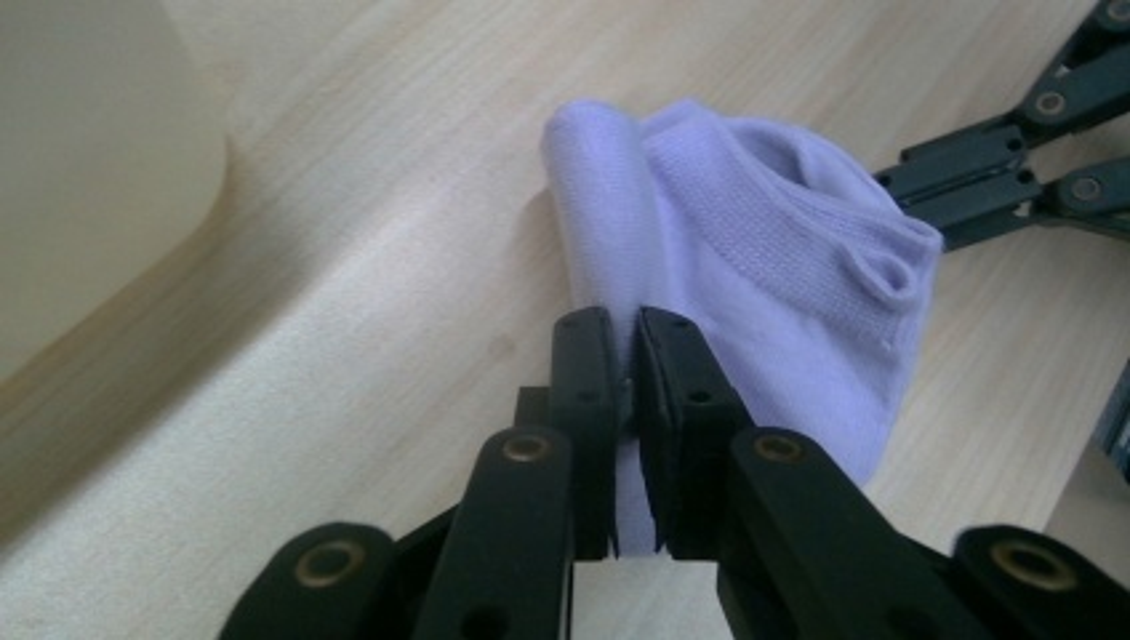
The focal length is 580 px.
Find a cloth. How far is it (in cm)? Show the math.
Location: (736, 228)
Opposite edges: (545, 159), (916, 348)
Span in the image = sqrt((916 - 545)**2 + (348 - 159)**2) = 416 px
Physical span ~ 7.9 cm
Depth = focal length * physical span / span in the image = 580 * 7.9 / 416 = 11.0 cm
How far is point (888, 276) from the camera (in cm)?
10.8
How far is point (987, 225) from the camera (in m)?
0.137
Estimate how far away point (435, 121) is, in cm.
14.1
